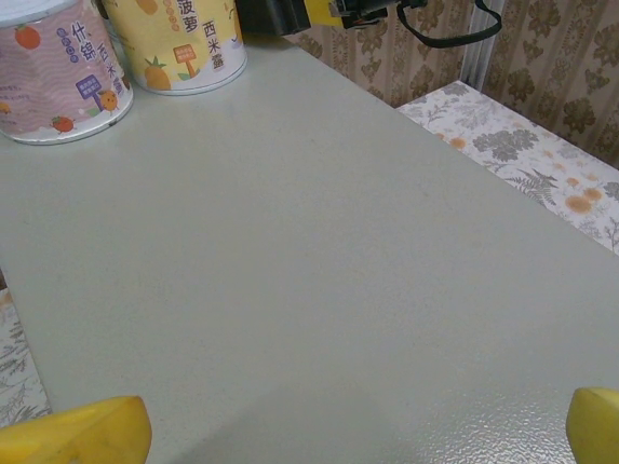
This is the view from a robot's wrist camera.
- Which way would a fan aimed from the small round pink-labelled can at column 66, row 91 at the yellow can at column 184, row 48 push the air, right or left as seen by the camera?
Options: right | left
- right
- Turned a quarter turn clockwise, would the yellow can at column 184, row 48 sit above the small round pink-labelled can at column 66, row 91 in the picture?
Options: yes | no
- no
